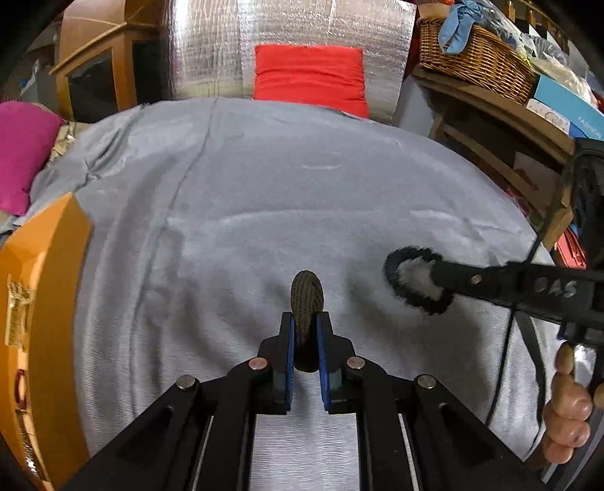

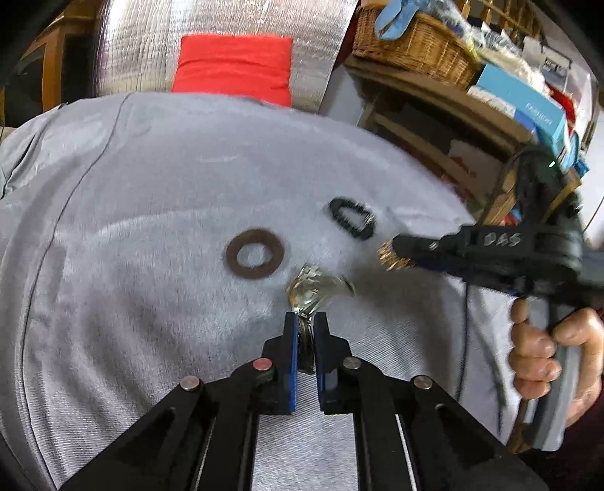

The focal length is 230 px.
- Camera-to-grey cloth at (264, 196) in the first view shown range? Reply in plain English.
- The grey cloth at (264, 196) in the first view shown is at a depth of 27.8 centimetres.
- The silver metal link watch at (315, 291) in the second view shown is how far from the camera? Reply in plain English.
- The camera sees the silver metal link watch at (315, 291) in the second view shown at a depth of 15.2 centimetres.
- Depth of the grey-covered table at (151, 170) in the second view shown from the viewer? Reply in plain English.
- The grey-covered table at (151, 170) in the second view shown appears at a camera distance of 23.8 centimetres.
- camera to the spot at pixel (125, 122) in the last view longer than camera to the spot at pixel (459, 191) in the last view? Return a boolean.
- False
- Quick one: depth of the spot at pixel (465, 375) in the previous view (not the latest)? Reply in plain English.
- The spot at pixel (465, 375) in the previous view (not the latest) has a depth from the camera of 13.9 centimetres.
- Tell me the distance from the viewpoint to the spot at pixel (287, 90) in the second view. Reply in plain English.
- Along the camera's viewing axis, the spot at pixel (287, 90) in the second view is 63.2 centimetres out.
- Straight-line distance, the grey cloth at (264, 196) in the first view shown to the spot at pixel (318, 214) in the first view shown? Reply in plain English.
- Straight-line distance, the grey cloth at (264, 196) in the first view shown to the spot at pixel (318, 214) in the first view shown: 7.3 centimetres.
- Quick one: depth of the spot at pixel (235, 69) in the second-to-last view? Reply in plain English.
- The camera sees the spot at pixel (235, 69) in the second-to-last view at a depth of 66.4 centimetres.
